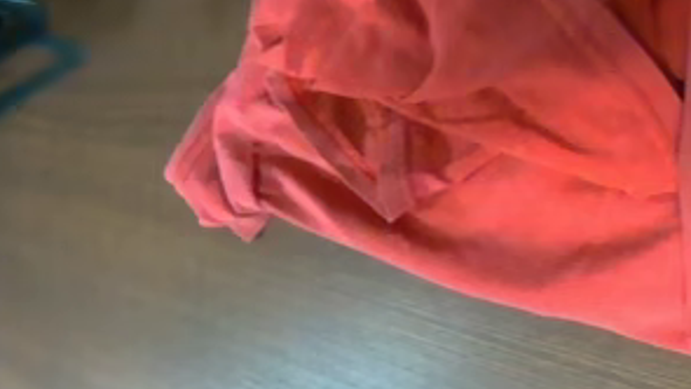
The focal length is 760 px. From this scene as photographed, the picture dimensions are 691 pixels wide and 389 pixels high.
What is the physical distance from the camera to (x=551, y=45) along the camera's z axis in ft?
0.846

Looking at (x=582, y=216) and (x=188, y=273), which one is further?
(x=188, y=273)

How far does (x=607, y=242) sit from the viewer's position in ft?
0.851

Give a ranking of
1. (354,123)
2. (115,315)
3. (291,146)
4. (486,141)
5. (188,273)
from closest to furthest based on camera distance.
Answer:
(486,141)
(354,123)
(291,146)
(188,273)
(115,315)

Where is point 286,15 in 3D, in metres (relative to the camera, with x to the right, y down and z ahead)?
(-0.024, -0.079, 0.347)

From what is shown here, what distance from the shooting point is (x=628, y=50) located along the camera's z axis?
0.786 feet

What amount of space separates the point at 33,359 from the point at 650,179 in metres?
0.555

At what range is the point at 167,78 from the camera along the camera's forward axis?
19.77 inches

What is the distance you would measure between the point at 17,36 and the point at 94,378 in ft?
0.970

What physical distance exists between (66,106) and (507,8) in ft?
1.398

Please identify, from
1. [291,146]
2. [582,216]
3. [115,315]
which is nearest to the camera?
[582,216]

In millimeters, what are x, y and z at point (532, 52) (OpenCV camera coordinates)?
(67, -50, 264)

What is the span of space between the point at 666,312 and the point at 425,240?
0.365ft

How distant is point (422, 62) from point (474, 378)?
134 mm

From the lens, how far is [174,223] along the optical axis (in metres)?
0.494

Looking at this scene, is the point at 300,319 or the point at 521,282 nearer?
the point at 521,282

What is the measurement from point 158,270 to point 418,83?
261 millimetres

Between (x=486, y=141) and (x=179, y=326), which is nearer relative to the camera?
(x=486, y=141)

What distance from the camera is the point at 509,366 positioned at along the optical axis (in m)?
0.303

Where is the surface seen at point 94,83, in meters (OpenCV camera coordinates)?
(-0.174, -0.078, 0.574)

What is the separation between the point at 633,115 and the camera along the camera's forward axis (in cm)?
24.3

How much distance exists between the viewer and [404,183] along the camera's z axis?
32.2cm

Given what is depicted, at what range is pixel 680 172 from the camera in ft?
0.750
